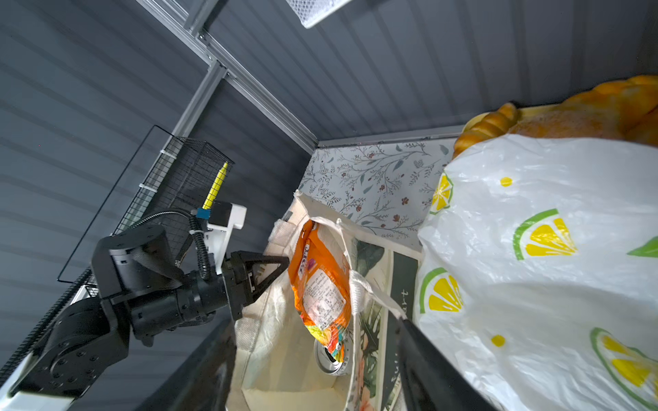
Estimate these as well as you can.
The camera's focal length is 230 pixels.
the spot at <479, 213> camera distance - 29.8 cm.
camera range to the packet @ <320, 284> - 28.5 cm.
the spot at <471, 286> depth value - 29.2 cm.
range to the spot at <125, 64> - 52.0 cm.
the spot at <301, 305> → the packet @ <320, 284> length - 3.2 cm.
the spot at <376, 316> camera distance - 25.5 cm.
